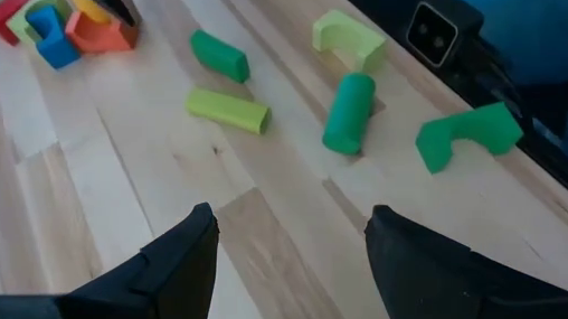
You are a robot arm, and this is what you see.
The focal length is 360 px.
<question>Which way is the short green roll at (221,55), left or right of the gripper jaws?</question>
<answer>Left.</answer>
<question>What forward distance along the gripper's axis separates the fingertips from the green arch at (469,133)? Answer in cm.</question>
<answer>About 16.7 centimeters.</answer>
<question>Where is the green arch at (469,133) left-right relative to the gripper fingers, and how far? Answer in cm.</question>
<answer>Right: 14.9 centimeters.</answer>
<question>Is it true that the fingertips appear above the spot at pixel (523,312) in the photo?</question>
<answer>Yes.</answer>
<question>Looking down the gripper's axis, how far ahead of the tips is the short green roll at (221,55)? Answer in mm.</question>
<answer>About 237 millimeters.</answer>
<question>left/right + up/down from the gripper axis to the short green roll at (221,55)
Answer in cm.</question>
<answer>Left: 4.2 centimeters; up: 3.4 centimeters.</answer>
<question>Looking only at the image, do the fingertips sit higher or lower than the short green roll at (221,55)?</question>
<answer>Lower.</answer>
